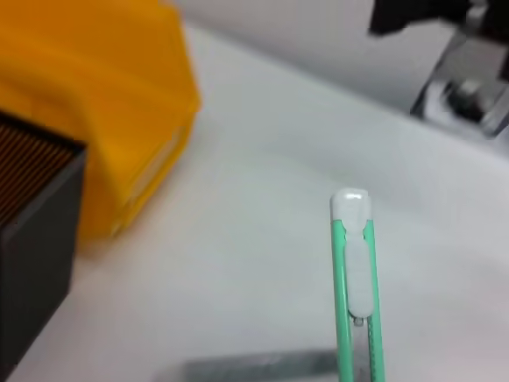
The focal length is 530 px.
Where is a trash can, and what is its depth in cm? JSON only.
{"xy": [76, 114], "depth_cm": 27.7}
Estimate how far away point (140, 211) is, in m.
0.391
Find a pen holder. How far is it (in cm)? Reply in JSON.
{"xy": [5, 228], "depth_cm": 20.5}
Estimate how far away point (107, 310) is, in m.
0.321
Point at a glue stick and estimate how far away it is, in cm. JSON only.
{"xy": [259, 368], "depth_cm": 30.7}
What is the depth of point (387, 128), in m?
0.589
